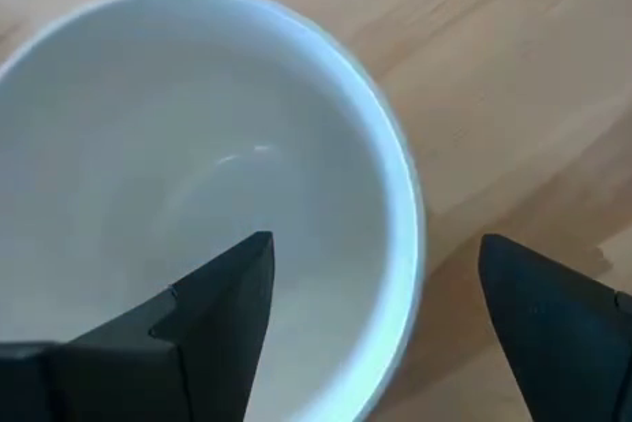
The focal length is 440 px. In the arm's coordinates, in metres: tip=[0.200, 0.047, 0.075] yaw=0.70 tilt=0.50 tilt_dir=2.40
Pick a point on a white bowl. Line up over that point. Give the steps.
White bowl: at (164, 190)
Spot straight below the gripper: (381, 251)
Error right in the picture: about -0.096 m
Error up in the picture: about 0.027 m
Picture right, in the arm's axes = (cos(yaw), sin(yaw)) = (cos(0.70), sin(0.70)) = (0.765, 0.644)
Picture up, in the arm's axes = (-sin(yaw), cos(yaw)) = (-0.644, 0.765)
Move = error right * picture right + error up * picture up = -0.096 * (0.765, 0.644) + 0.027 * (-0.644, 0.765) = (-0.091, -0.041) m
Target = tip + move = (0.200, 0.047) + (-0.091, -0.041) = (0.109, 0.006) m
Distance to move = sqrt((-0.091)^2 + (-0.041)^2) = 0.100 m
Lined up to begin with (within 0.02 m)? 0.100 >= 0.02, so no
